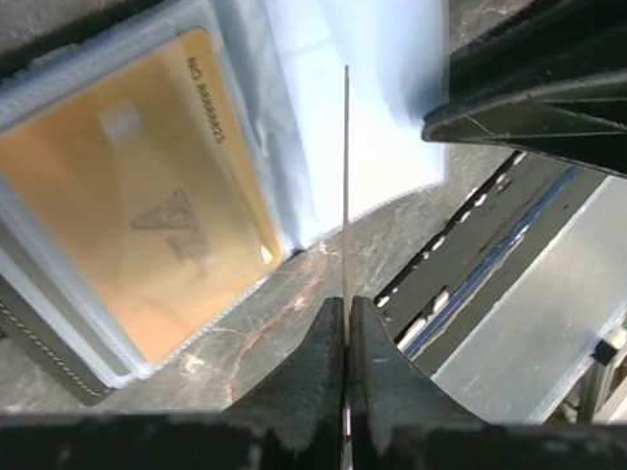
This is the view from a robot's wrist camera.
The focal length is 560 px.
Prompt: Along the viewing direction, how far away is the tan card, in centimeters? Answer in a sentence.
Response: In this image, the depth of the tan card is roughly 13.2 centimetres.

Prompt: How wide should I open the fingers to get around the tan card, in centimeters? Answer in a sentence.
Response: The width of the tan card is 5.5 centimetres.

